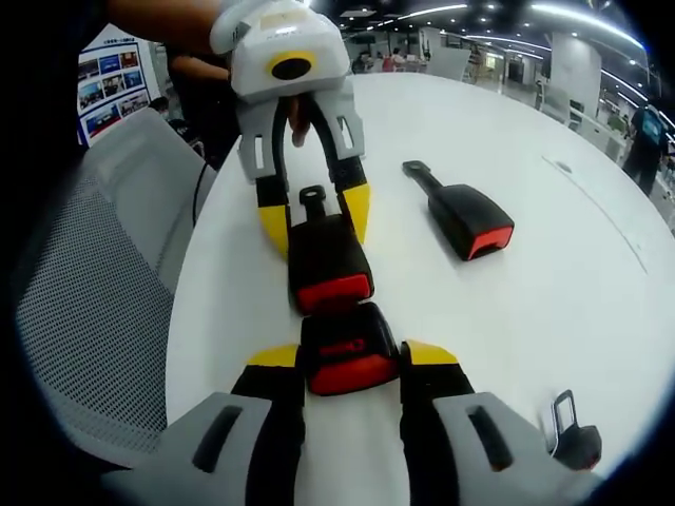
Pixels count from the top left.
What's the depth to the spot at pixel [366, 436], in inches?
3.6
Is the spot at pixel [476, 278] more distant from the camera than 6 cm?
Yep
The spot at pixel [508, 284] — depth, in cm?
13.9
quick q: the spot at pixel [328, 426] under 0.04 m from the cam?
Nope
